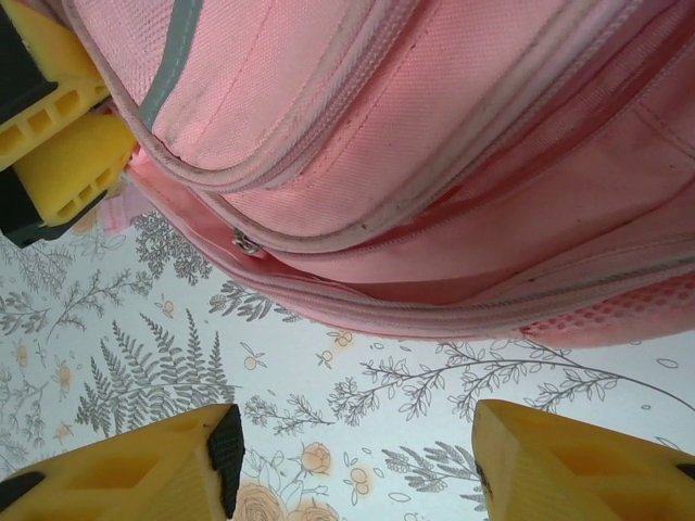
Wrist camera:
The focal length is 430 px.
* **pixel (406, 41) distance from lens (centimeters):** 9.9
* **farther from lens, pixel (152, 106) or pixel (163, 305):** pixel (163, 305)
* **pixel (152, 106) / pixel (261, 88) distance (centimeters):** 4.7
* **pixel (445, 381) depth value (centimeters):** 20.3
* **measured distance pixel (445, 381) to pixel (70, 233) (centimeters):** 29.9
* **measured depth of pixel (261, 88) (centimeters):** 11.3
